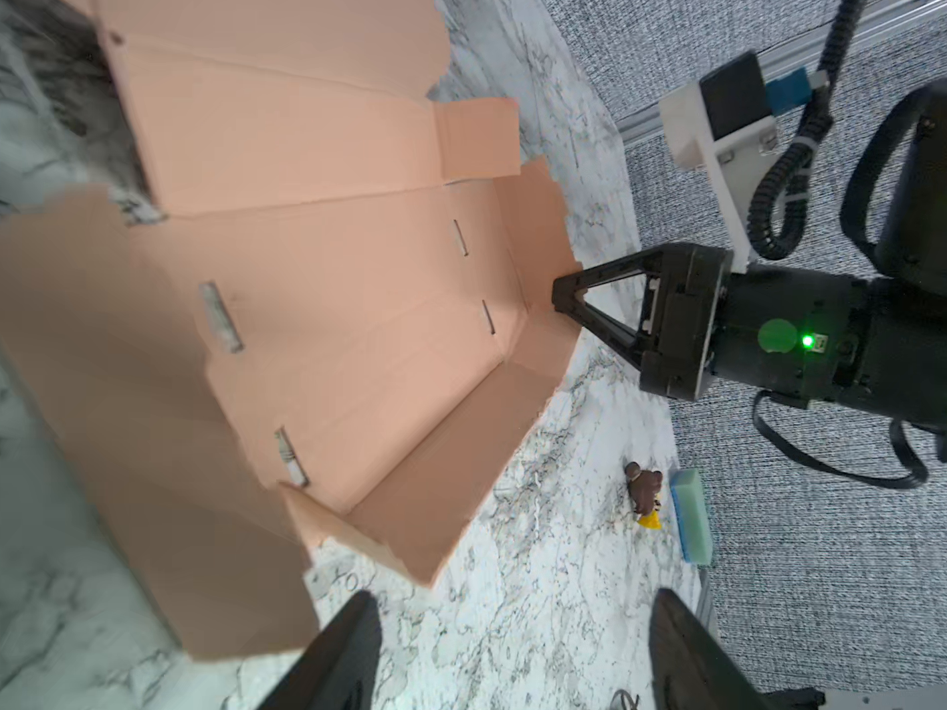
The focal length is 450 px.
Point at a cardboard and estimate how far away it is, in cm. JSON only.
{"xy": [374, 238], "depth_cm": 18.5}
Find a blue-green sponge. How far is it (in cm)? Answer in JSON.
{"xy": [687, 483], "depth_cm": 60.9}
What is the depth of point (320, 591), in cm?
14.2
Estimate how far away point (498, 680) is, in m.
0.214
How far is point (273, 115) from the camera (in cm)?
14.8
